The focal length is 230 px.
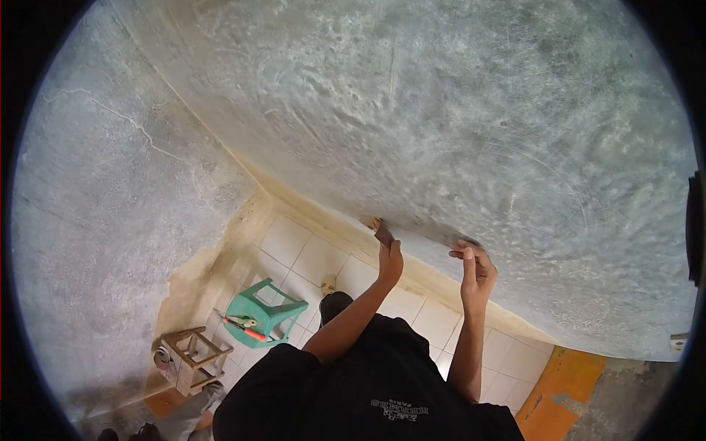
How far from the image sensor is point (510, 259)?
1.058 ft

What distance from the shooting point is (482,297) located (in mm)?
337

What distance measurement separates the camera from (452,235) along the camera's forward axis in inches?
15.07

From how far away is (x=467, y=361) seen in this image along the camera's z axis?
0.350m

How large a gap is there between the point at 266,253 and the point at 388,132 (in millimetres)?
1525

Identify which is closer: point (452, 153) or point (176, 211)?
point (452, 153)

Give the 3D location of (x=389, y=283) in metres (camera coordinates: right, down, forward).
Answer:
(0.071, 0.124, 0.506)

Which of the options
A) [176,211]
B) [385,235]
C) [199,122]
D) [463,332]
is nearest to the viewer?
[463,332]

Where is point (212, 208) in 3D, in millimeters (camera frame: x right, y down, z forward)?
(-769, -108, 1018)

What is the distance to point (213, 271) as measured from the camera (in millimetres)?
1285

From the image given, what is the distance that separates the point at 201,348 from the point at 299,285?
42.48 inches

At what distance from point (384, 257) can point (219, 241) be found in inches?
44.56

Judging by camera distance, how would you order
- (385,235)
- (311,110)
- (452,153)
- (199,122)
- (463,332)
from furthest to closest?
1. (199,122)
2. (385,235)
3. (463,332)
4. (311,110)
5. (452,153)

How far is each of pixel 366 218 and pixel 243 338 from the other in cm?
94.2

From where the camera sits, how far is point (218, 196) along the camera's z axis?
3.311 ft

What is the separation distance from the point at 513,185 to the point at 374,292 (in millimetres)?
381

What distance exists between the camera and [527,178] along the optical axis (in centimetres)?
16.2

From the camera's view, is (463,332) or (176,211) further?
(176,211)

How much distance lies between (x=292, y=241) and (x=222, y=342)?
1038 millimetres

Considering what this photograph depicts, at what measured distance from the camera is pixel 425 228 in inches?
17.17

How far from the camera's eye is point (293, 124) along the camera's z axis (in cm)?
33.7

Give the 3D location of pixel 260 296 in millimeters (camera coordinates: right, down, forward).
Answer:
(-685, 475, 1440)

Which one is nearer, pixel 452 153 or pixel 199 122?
pixel 452 153
